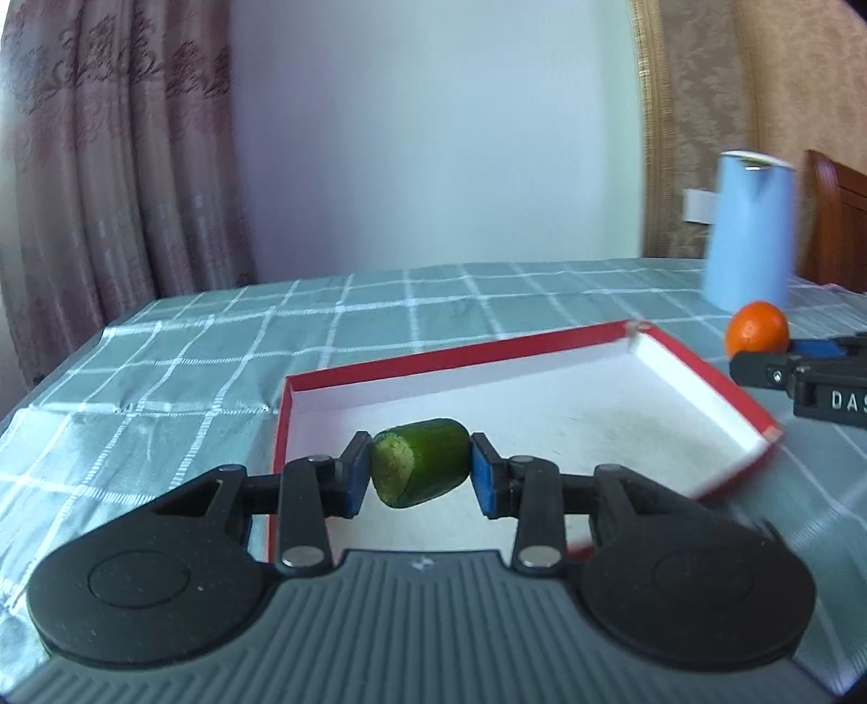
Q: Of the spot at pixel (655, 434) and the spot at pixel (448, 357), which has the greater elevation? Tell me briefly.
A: The spot at pixel (448, 357) is higher.
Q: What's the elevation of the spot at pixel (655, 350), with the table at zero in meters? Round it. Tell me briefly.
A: Its height is 0.02 meters.
